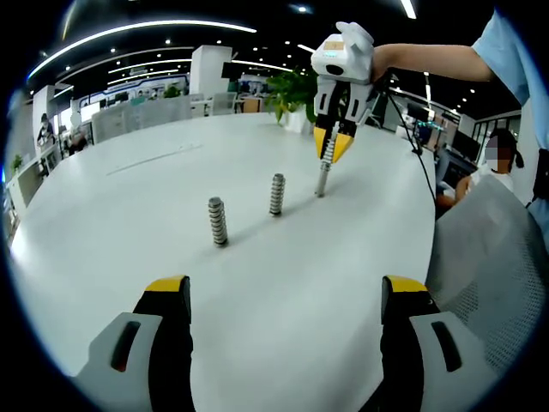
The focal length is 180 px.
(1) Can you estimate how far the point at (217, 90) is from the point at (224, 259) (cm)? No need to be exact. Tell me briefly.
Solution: 547 cm or so.
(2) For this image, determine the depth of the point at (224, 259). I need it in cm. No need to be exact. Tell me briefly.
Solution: Approximately 17 cm.
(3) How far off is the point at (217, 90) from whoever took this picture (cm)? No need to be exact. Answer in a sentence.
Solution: Its depth is about 426 cm.
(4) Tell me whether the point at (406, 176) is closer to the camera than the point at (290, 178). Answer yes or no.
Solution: no
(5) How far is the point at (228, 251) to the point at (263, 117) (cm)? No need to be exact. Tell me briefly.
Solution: 102 cm
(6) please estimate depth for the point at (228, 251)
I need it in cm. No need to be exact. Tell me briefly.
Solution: Around 18 cm.
